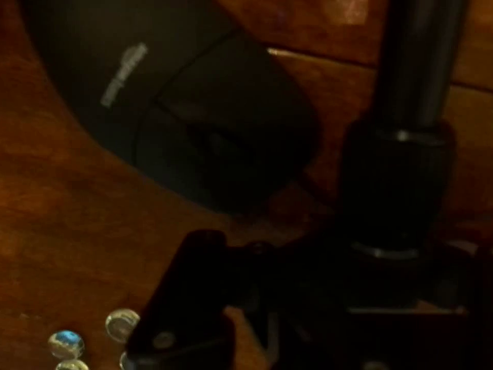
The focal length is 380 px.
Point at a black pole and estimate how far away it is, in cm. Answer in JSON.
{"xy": [424, 21], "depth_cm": 9.6}
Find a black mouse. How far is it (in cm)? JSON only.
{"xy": [180, 94], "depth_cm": 10.3}
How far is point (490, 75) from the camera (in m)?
0.121
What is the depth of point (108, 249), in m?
0.168
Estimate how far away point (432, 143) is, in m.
0.104
